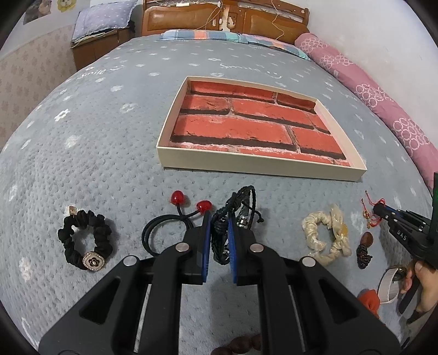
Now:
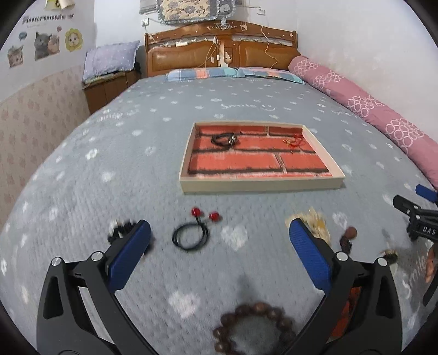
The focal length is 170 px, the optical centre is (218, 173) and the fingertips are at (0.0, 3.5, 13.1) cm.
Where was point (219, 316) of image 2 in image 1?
[208, 349]
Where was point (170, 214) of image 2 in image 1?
[141, 199]
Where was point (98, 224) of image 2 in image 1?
[51, 209]
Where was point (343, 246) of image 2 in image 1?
[361, 257]
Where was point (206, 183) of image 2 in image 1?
[195, 154]
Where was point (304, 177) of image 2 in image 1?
[322, 162]
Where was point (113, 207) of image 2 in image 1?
[71, 185]
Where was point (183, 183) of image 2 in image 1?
[162, 152]
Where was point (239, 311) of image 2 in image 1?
[235, 346]
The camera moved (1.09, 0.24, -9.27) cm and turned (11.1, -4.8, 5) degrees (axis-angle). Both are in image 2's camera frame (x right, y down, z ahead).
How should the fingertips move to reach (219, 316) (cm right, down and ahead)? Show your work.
Match in image 1: (208, 349)
Lens distortion: too large to triangulate
Depth by eye ≈ 14.8 cm
Right of the camera ≈ 0.0 cm
Down from the camera ≈ 16.9 cm
From the fingertips = (right, down, depth) − fingertips = (0.0, 16.9, 14.8) − (0.0, 3.5, 13.1) = (0.0, 13.4, 1.7) cm
Between the fingers? no
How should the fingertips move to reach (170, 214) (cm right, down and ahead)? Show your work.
Match in image 1: (141, 199)
Lens distortion: small
With the camera's turn undone = (141, 199) rotated by (-11.1, 4.8, -5) degrees = (158, 239)
Shift in y = 239 − 214 = 25 px
Pixels from centre = 239 − 173 = 66 px
Depth = (focal length × move down − pixels from centre × move ahead) ÷ shift = (170 × 0.24 − 66 × (-9.27)) ÷ 25 = (40.8 − (-611.82)) ÷ 25 = 652.62 ÷ 25 = 26.1 cm
Right of the camera ≈ -7.8 cm
Down from the camera ≈ 6.6 cm
From the fingertips = (right, down, depth) − fingertips = (-7.8, 6.6, 26.1) − (0.0, 3.5, 13.1) = (-7.8, 3.1, 13.0) cm
Between the fingers? no
